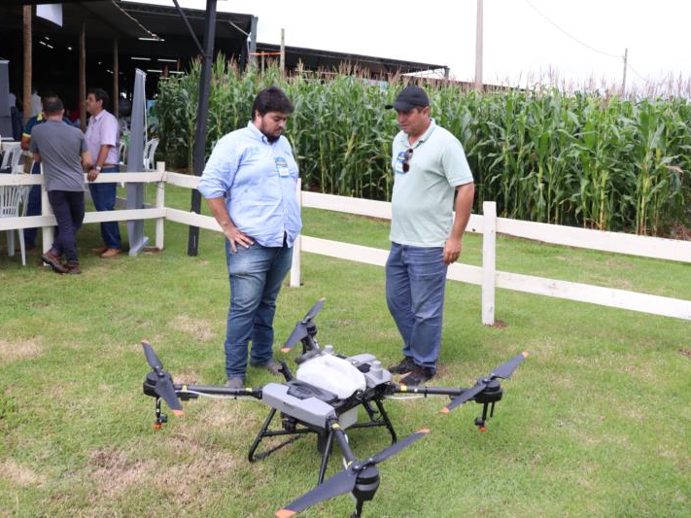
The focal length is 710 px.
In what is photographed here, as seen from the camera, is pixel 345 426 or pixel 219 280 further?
pixel 219 280

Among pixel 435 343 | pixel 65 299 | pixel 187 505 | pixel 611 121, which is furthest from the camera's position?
pixel 611 121

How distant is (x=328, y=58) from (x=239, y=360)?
2528 cm

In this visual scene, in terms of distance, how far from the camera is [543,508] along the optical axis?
3.14 metres

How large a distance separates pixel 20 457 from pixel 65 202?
4195 millimetres

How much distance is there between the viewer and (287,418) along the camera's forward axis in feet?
11.0

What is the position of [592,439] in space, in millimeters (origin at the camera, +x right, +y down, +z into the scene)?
(1339, 980, 3831)

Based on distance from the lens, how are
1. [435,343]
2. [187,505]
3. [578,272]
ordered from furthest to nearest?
[578,272]
[435,343]
[187,505]

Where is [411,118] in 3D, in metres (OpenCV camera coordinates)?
(0.40, -0.86, 4.31)

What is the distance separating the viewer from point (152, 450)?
3.59 m

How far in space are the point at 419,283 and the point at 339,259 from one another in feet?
13.1

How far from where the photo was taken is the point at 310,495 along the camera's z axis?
2.54m

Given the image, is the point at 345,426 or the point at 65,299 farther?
the point at 65,299

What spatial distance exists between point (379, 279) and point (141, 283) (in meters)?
2.44

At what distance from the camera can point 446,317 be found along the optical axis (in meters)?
6.14

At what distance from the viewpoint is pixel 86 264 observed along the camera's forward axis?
25.1 ft

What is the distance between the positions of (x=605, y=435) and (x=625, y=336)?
2.08m

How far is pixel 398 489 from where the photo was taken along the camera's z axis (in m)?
3.27

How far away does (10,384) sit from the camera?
4.33m

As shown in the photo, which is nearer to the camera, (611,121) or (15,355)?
(15,355)

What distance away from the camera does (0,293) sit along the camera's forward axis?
6373 mm

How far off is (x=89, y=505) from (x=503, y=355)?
3.12m

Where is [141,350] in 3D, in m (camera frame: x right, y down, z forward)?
(-1.46, 0.65, 5.04)
